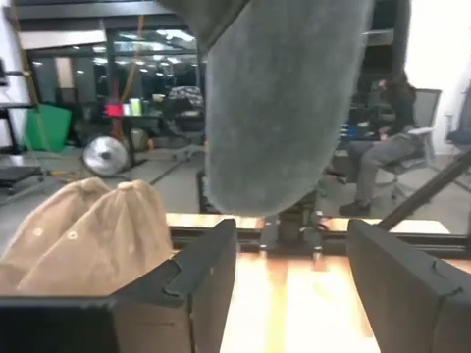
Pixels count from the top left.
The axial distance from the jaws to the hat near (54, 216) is 8 inches.
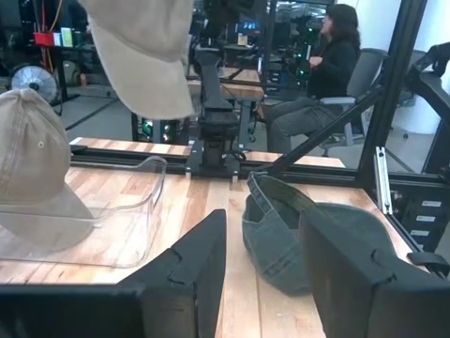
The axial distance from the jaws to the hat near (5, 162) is 10 inches.
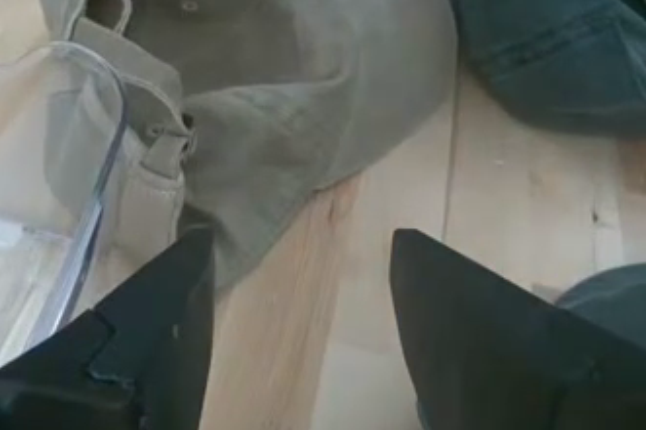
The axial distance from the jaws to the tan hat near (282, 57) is 8 inches.
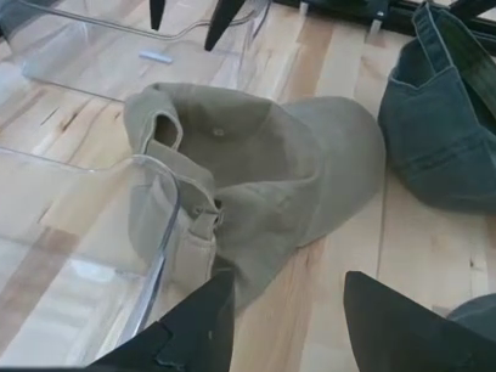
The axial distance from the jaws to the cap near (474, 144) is 8 inches.
